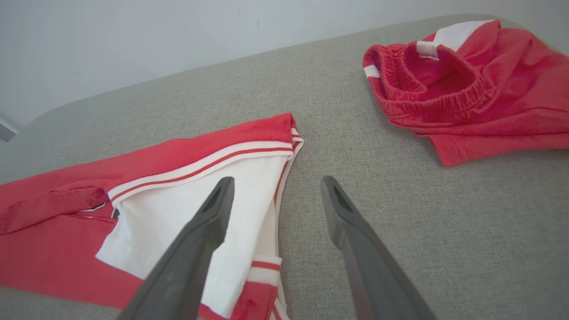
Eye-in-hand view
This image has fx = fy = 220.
Along the viewing direction, how far away is the elastic waistband (centimeters)? Format: JSON

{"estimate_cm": 18.8}

Would the elastic waistband go between two walls 3.9 cm apart? Format: JSON

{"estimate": false}

